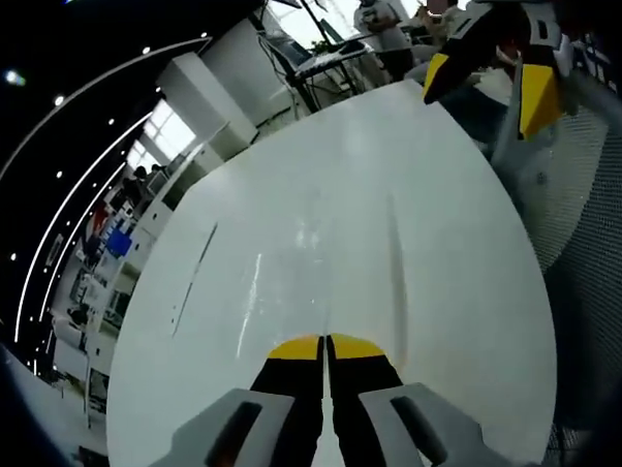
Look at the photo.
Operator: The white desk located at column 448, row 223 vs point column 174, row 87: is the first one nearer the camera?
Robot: Yes.
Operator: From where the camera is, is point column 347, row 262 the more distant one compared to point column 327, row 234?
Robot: No.
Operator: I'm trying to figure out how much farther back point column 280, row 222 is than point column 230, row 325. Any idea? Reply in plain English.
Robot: From the viewpoint, point column 280, row 222 is farther than point column 230, row 325 by approximately 3.4 inches.
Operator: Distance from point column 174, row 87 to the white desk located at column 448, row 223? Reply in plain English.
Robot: Taking depth into account, the white desk located at column 448, row 223 and point column 174, row 87 are 194.2 inches apart.
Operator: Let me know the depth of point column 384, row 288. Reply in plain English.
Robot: The estimated depth of point column 384, row 288 from the camera is 8.2 inches.
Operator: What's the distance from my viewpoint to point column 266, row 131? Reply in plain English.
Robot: The range from the camera to point column 266, row 131 is 164.2 inches.
